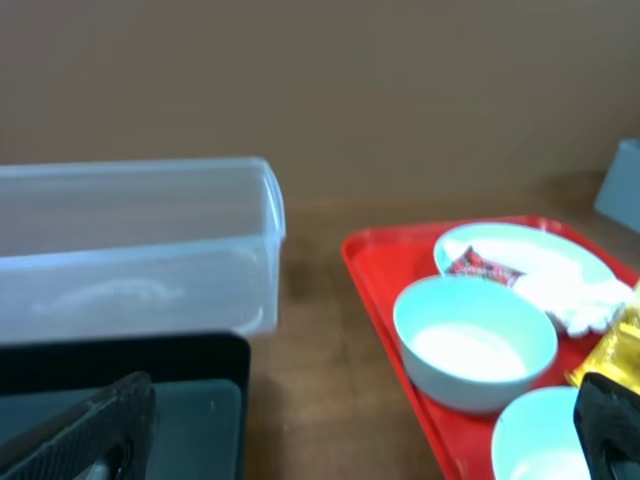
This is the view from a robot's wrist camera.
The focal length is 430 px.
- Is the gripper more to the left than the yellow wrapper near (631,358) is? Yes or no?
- yes
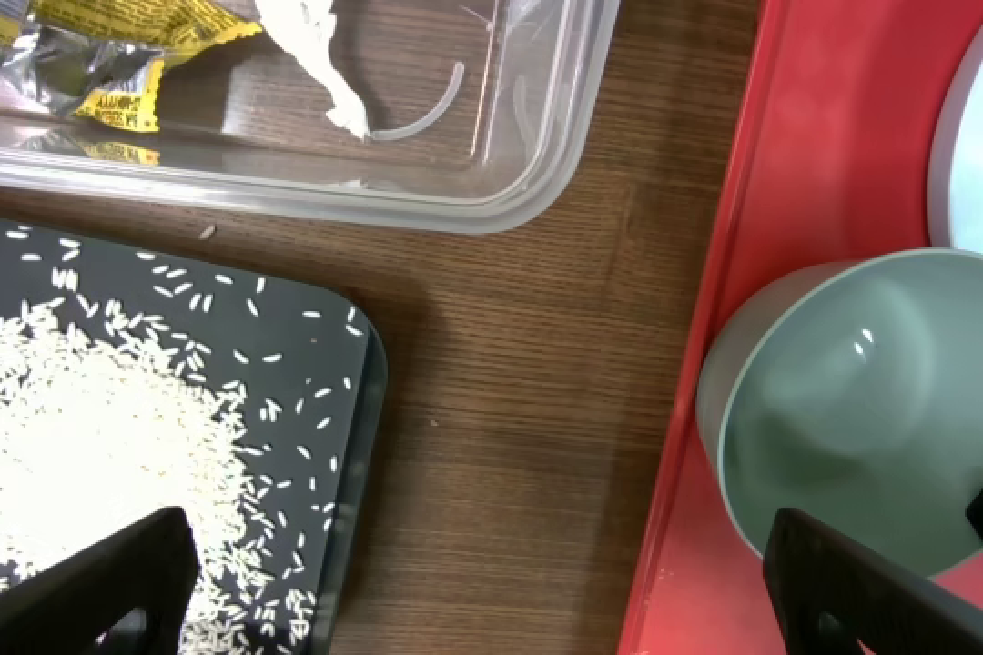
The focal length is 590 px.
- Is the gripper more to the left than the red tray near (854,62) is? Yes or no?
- yes
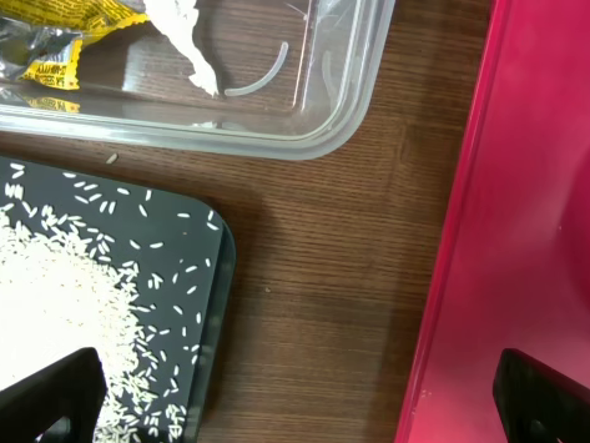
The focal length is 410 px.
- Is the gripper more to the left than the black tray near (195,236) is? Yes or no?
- no
